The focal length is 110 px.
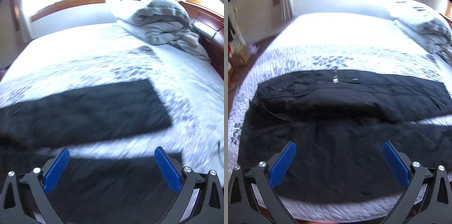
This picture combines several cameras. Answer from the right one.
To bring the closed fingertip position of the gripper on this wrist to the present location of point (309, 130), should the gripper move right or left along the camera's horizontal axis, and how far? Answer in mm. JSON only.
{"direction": "left", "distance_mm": 72}

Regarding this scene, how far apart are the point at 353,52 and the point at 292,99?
364mm

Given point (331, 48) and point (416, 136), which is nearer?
point (416, 136)

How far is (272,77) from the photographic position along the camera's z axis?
347mm

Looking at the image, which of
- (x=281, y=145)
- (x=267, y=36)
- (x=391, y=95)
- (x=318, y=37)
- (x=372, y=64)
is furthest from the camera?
(x=267, y=36)

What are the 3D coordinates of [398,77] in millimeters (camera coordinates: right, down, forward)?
(233, -137, 359)

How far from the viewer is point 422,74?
1.267 ft

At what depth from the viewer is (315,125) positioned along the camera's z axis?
0.251 m

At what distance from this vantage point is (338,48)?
0.456 m

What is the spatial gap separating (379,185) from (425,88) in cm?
41.3

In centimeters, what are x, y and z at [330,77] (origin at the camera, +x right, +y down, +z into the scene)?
(-3.0, -11.6, 33.8)

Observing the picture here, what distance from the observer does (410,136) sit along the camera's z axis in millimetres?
255

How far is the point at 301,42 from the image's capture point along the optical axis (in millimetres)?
492

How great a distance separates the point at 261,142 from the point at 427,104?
56.7 centimetres

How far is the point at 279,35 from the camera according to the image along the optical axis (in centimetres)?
59.6

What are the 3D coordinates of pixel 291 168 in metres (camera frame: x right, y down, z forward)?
(-0.113, 0.133, 0.203)

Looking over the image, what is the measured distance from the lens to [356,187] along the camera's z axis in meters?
0.199

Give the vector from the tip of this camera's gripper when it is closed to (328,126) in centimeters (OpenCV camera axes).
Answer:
(-2.6, -0.2, 12.5)

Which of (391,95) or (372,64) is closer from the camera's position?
(391,95)

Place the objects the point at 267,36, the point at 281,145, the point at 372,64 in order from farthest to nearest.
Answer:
the point at 267,36 > the point at 372,64 > the point at 281,145

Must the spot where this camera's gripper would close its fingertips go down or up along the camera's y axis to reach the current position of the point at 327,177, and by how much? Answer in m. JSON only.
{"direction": "down", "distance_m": 0.112}

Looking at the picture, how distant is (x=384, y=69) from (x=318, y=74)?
0.261 meters

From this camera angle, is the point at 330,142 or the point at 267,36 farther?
the point at 267,36

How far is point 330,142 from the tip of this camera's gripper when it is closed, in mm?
117

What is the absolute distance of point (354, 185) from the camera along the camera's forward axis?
0.201m

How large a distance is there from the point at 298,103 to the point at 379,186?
0.289 metres

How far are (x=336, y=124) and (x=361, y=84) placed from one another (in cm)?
16.0
